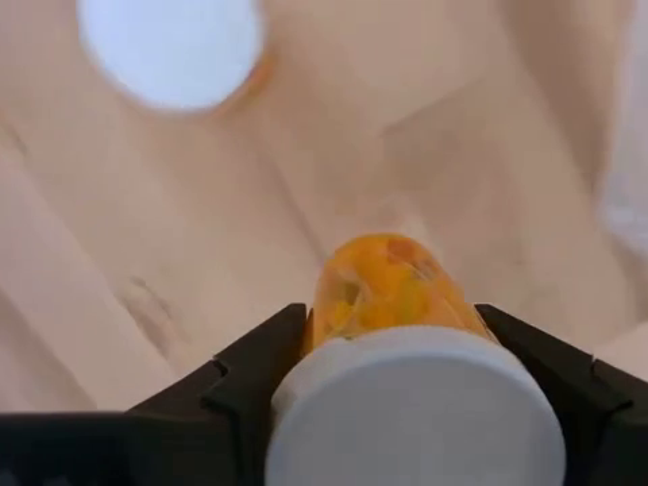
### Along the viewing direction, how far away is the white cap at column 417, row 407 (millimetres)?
approximately 68 millimetres

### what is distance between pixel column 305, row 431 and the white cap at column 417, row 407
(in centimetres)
approximately 1.8 centimetres

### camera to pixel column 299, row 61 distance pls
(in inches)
approximately 7.2 inches

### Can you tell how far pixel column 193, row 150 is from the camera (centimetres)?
approximately 19.1 centimetres

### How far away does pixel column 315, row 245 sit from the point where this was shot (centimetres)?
approximately 20.4 centimetres

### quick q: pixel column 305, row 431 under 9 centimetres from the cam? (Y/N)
Y

